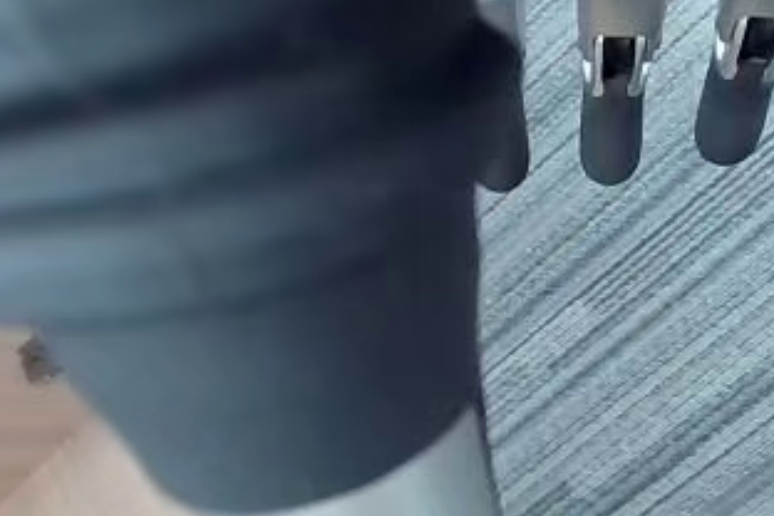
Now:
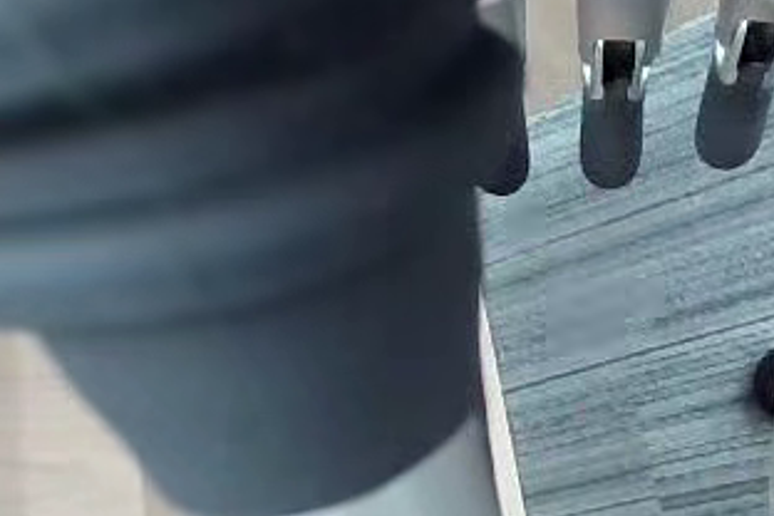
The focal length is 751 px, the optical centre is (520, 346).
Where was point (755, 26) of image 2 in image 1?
on the gripper
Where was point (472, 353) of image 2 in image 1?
on the gripper
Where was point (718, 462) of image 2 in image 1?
[519, 486]
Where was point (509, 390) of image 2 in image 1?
hidden
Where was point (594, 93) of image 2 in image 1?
on the gripper
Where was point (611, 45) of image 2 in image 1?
on the gripper
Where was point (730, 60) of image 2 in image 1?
on the gripper
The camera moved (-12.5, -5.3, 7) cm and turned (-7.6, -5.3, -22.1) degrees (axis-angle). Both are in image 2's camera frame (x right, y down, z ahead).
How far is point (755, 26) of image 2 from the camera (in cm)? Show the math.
Match in image 1: it moves with the camera, so can't triangulate
Depth by eye ≈ 15.0 cm
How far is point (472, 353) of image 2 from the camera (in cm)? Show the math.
Match in image 1: it moves with the camera, so can't triangulate
Depth by eye ≈ 6.4 cm
